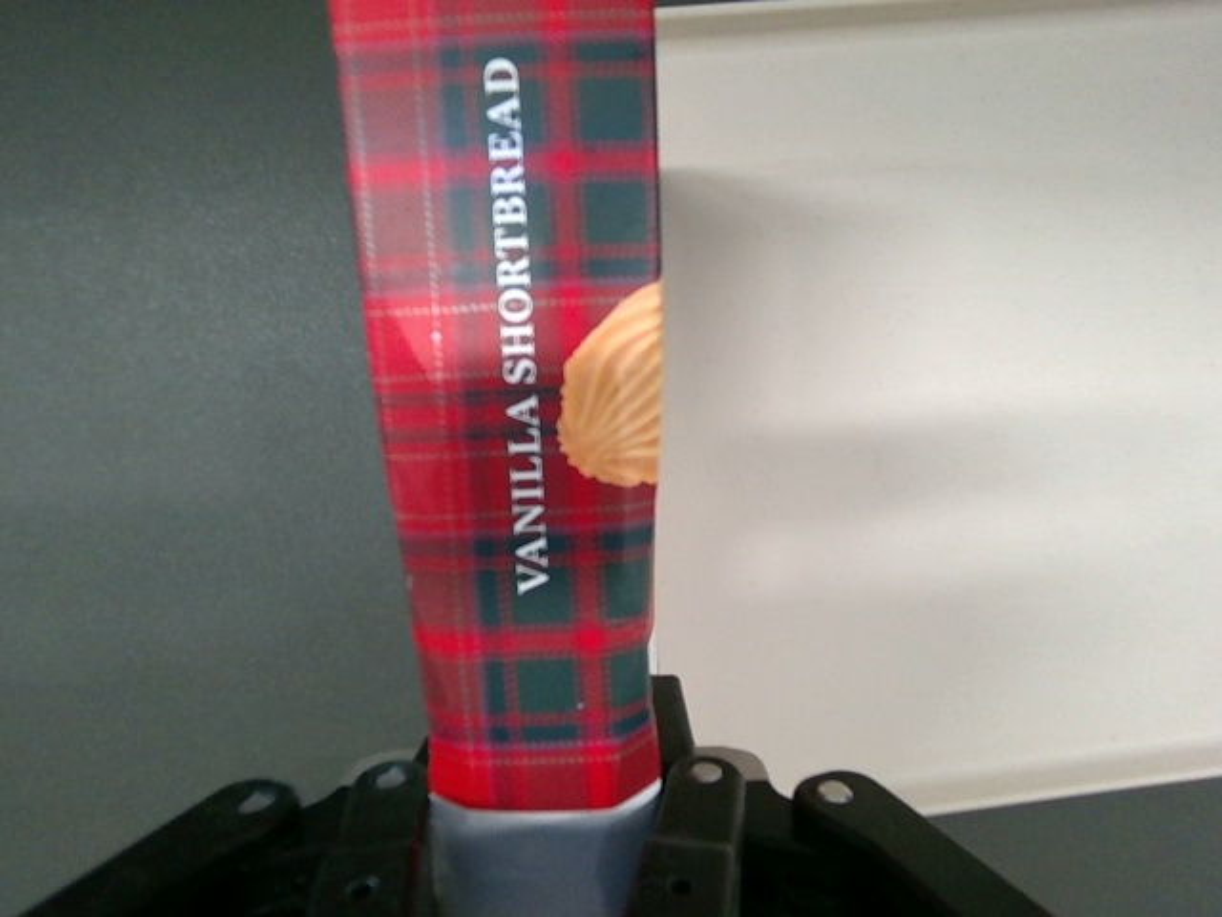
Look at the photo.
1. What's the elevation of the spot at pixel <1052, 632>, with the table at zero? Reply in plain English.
Its height is 0.0 cm.
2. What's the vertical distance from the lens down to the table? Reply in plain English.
The camera is at 24.6 cm.
